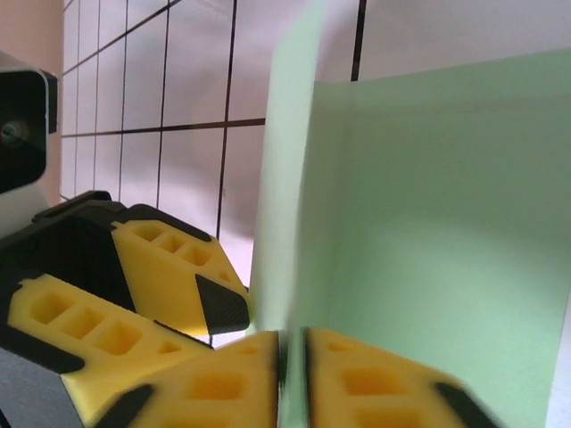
Input: Tell me the distance from the viewpoint to the paper at column 437, row 223. I need it in millimeters.
Output: 128
Input: Tell me the distance from the viewpoint to the spot at column 376, row 300. I need it in millimeters.
Output: 148
Input: Tell me the distance from the viewpoint to the spot at column 226, row 335. I need it in millimeters.
Output: 230
